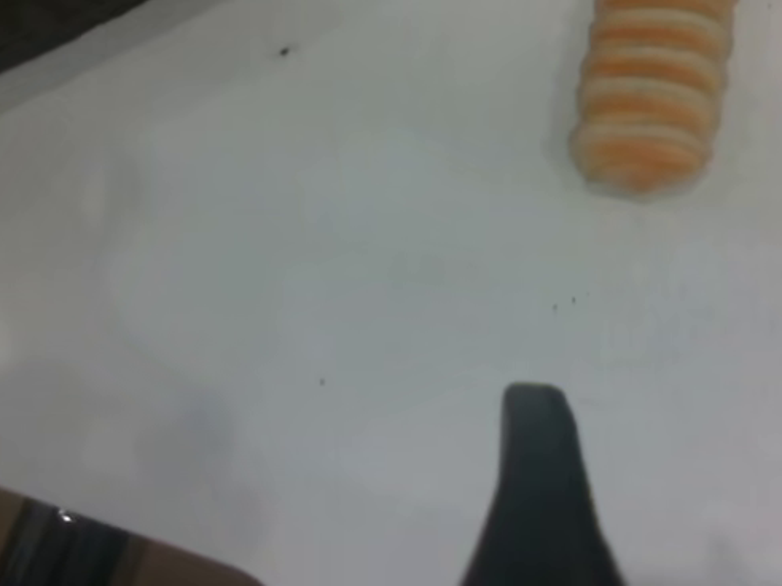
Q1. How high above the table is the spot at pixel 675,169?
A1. 3.3 cm

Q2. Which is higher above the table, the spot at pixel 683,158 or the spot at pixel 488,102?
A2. The spot at pixel 683,158

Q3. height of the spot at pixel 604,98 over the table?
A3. 3.7 cm

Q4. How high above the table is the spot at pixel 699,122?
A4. 3.9 cm

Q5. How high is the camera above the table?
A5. 43.6 cm

